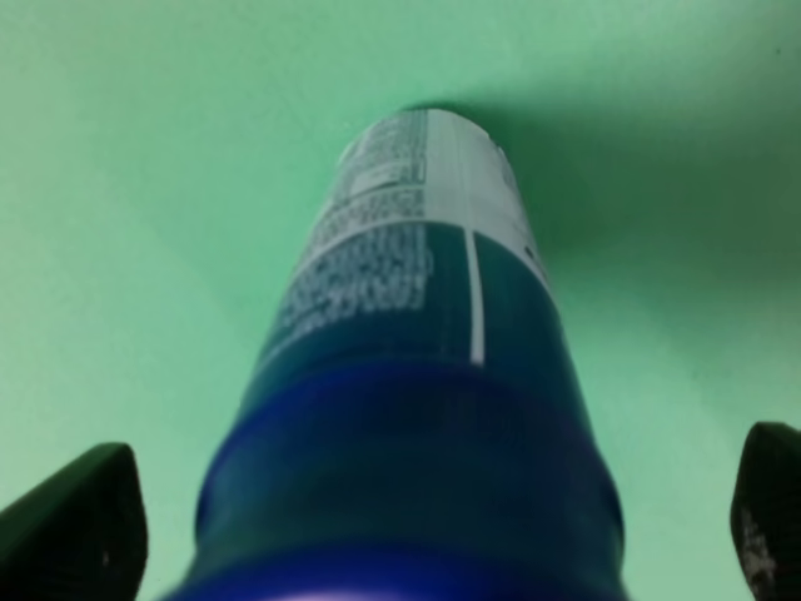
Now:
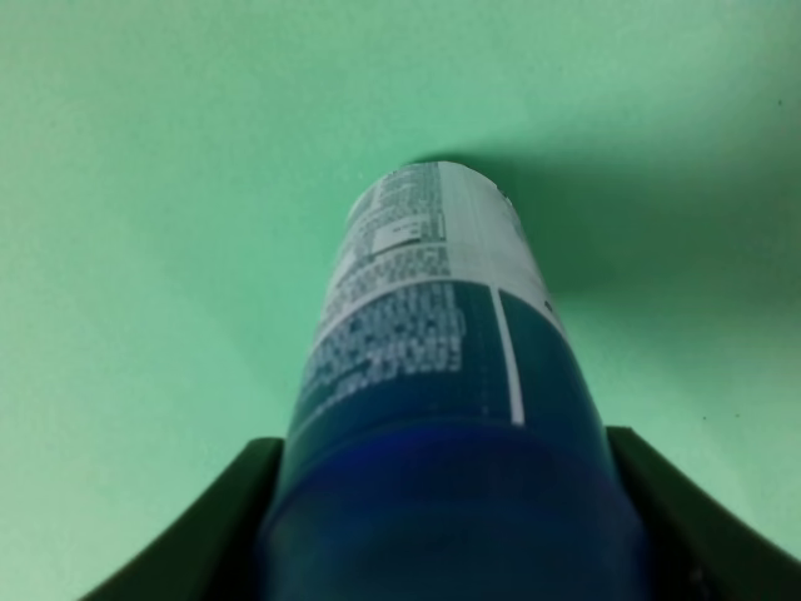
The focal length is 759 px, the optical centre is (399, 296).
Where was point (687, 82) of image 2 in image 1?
[685, 28]
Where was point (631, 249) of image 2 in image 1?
[625, 203]
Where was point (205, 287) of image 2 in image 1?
[189, 241]
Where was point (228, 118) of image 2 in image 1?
[211, 63]
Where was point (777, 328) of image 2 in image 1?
[771, 284]
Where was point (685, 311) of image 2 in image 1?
[678, 266]
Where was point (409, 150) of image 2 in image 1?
[399, 99]
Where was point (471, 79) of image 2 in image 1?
[462, 24]
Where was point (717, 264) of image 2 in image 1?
[712, 218]
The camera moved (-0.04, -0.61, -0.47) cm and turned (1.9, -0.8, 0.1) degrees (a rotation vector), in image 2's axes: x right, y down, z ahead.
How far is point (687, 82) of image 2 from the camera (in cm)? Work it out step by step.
Same point in image 1: (685, 28)
Lens distortion: small
Without the rotation = (685, 28) rotated by (-1.9, 0.8, -0.1) degrees = (693, 54)
Parallax in y = 54 - 82 = -28 px
Pixels from centre = 54 - 296 = -242 px
Depth = (focal length * move down - pixels from centre * move ahead) / parallax = (759 * (-0.61) - (-242) * (-0.47)) / (-28) = (-462.99 - 113.74) / (-28) = -576.73 / (-28) = 20.6 cm
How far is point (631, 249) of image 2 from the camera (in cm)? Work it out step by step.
Same point in image 1: (625, 203)
Lens distortion: small
Without the rotation = (625, 203) rotated by (-1.9, 0.8, -0.1) degrees = (636, 228)
Parallax in y = 228 - 249 = -21 px
Pixels from centre = 228 - 296 = -68 px
Depth = (focal length * move down - pixels from centre * move ahead) / parallax = (759 * (-0.61) - (-68) * (-0.47)) / (-21) = (-462.99 - 31.96) / (-21) = -494.95 / (-21) = 23.6 cm
